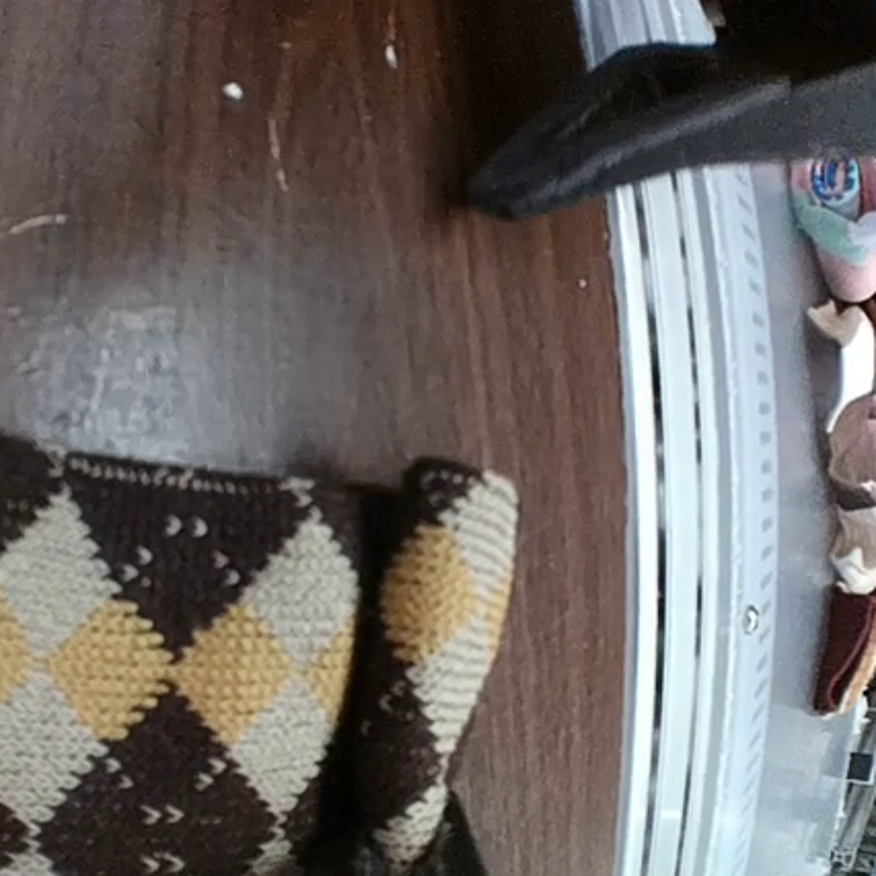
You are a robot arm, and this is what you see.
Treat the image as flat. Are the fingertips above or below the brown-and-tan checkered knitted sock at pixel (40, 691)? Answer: In the image, the fingertips are below the brown-and-tan checkered knitted sock at pixel (40, 691).
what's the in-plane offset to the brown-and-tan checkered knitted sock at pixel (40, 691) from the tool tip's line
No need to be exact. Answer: Lining up the fingers on the brown-and-tan checkered knitted sock at pixel (40, 691) means moving them 35 mm to the left and 43 mm up.
